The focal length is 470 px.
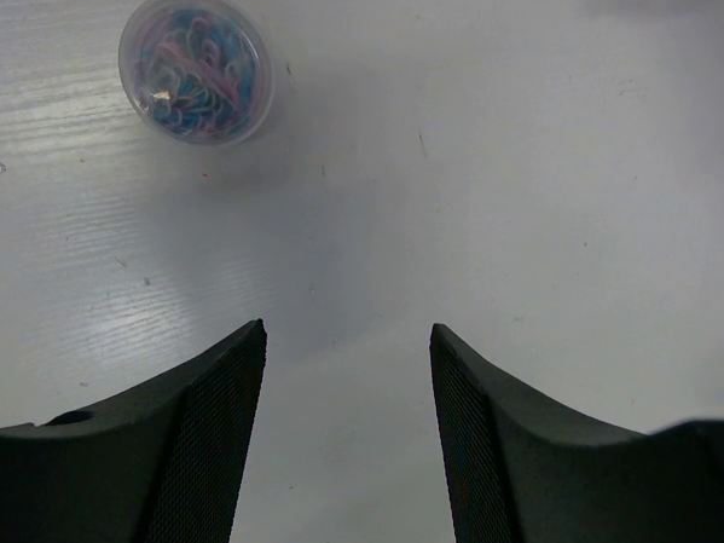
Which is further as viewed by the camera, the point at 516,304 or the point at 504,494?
the point at 516,304

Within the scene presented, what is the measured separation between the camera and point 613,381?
412mm

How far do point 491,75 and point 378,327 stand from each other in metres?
0.171

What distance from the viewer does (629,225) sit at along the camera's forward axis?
0.367 metres

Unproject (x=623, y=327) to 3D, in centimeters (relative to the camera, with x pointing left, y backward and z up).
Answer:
(-22.1, -39.7, -4.7)

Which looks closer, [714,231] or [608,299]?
[608,299]

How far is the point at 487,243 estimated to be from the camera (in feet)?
1.053

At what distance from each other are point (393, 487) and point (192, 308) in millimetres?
204

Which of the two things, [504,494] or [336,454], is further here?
[336,454]

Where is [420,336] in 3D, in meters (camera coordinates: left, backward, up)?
(-0.039, -0.321, -0.044)

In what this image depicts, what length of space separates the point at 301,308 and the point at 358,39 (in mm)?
154

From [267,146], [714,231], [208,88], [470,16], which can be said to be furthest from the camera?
[714,231]

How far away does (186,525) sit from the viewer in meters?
0.086

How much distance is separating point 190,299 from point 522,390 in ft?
0.685

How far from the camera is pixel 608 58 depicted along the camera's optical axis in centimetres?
31.6

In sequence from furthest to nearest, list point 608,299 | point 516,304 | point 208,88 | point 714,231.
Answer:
1. point 714,231
2. point 608,299
3. point 516,304
4. point 208,88

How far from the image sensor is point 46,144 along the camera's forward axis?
0.216 m

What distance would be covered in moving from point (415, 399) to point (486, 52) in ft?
0.759

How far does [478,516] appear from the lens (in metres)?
0.084

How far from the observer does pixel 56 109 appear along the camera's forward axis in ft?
0.700

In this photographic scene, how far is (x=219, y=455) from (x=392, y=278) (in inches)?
8.14

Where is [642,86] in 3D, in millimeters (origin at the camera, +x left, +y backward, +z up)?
(-200, -333, 132)

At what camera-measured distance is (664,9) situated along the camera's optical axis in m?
0.322
